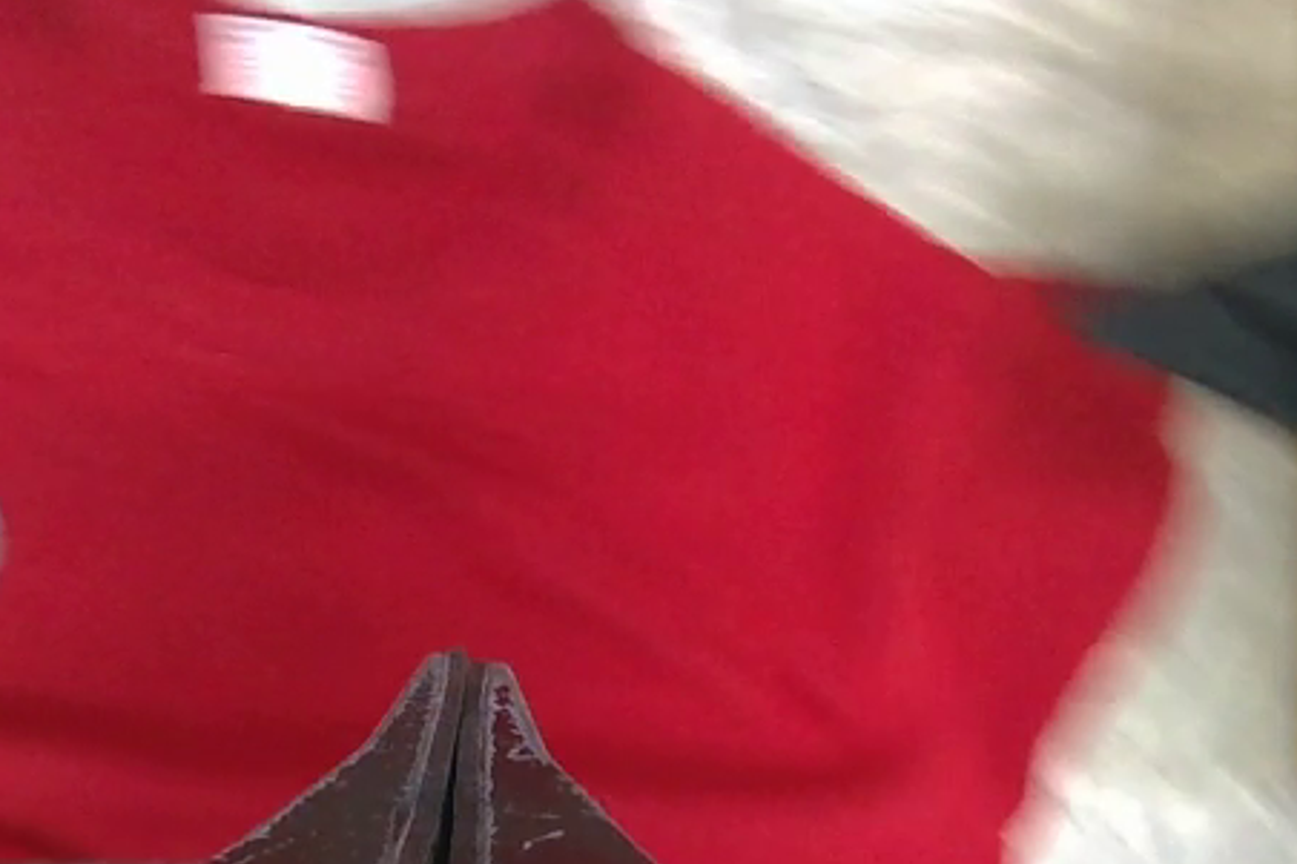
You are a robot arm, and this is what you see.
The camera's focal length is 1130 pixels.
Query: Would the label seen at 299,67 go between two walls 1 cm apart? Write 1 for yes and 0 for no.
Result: 0
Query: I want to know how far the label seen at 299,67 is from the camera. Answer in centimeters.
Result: 28 cm
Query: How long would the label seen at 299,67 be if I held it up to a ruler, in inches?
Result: 2 in
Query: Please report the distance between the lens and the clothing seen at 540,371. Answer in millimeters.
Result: 316 mm
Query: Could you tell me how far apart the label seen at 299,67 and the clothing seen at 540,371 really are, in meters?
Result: 0.10 m
